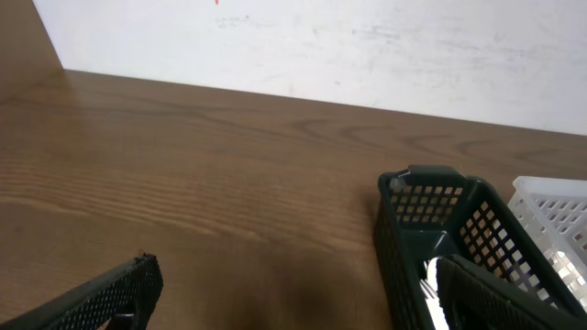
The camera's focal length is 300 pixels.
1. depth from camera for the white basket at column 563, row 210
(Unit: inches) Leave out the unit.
13.8
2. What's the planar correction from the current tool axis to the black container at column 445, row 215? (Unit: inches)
right 7.2, down 5.5
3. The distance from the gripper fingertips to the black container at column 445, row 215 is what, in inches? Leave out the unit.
12.7
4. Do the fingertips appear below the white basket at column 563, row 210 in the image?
yes
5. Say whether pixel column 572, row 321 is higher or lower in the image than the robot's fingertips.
lower
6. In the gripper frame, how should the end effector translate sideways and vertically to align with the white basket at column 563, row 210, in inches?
right 12.5, down 5.1
